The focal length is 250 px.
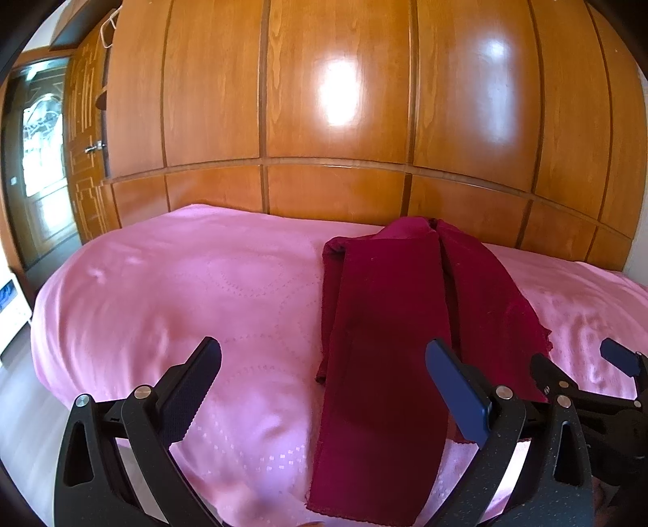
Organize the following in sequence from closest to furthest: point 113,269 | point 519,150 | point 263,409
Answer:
1. point 263,409
2. point 113,269
3. point 519,150

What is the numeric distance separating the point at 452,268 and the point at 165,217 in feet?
2.30

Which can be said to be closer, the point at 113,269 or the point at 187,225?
the point at 113,269

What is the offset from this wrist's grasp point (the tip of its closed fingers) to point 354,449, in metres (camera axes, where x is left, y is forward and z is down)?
(-0.021, 0.007, 0.086)

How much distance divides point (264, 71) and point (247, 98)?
83mm

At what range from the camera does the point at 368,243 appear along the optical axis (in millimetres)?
355

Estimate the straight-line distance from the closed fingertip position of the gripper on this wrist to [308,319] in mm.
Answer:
155

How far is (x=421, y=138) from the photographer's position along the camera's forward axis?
0.52 m

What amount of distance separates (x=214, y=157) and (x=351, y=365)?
2.109 feet

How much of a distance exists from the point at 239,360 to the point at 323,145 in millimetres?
519

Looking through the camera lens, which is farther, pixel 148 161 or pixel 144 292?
pixel 148 161

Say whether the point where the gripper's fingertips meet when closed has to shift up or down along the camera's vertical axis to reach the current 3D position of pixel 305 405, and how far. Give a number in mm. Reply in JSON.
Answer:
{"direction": "down", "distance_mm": 74}

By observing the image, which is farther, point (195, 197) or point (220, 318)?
point (195, 197)

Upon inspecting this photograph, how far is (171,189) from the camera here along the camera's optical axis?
670 mm

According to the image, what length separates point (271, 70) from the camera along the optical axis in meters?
0.46

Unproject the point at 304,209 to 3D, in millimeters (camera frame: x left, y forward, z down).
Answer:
(52, 659, -160)

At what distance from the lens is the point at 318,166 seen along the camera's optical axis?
1.947ft

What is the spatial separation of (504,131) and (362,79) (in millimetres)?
389

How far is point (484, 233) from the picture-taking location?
23.87 inches

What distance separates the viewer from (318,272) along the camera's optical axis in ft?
1.23

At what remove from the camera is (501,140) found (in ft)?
1.54

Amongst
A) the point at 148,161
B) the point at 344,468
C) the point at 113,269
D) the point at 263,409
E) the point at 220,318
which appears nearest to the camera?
the point at 344,468

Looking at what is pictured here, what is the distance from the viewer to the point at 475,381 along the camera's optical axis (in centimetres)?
7.1

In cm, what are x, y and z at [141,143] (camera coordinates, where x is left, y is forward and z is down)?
(59.4, 58.6, -41.3)

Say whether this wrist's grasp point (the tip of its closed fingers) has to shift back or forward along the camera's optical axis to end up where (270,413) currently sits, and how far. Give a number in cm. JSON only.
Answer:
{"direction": "forward", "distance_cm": 4.3}

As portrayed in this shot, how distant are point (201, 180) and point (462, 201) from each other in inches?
28.94

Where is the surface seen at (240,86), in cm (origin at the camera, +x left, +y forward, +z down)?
(20.9, 48.5, -45.8)
